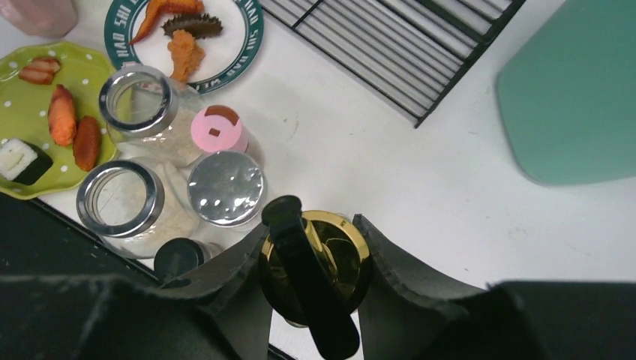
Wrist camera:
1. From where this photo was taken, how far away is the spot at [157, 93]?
roughly 305 mm
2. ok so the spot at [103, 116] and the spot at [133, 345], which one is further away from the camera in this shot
the spot at [103, 116]
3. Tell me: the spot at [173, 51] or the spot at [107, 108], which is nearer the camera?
the spot at [107, 108]
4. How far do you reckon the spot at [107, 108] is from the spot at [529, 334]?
roughly 350 mm
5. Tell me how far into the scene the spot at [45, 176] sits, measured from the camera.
roughly 372 mm
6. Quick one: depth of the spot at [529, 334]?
roughly 31 mm
